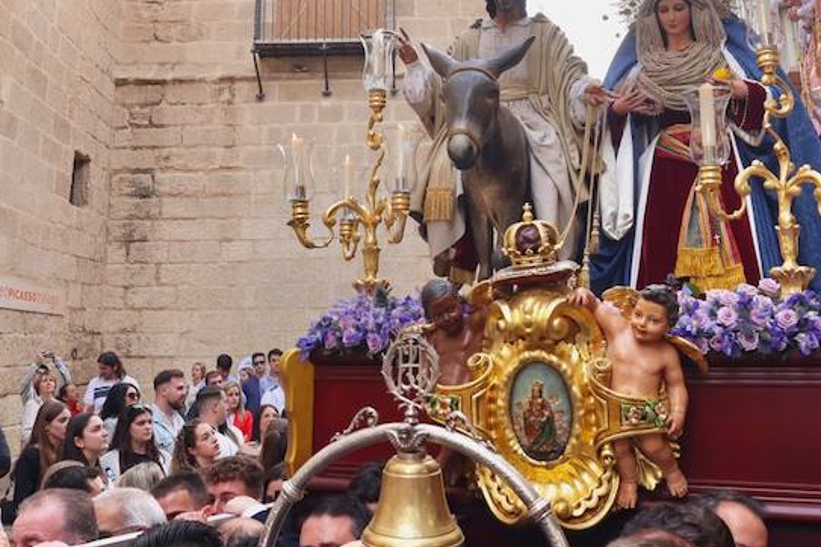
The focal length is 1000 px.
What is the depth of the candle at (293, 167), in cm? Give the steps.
Edge pixels: (293, 133), (293, 202)
Physical span ≈ 32.4 cm
Span in pixels = 202 − 133 = 69 px
Depth = focal length × physical span ÷ span in pixels = 1000 × 32.4 ÷ 69 = 469.6 cm
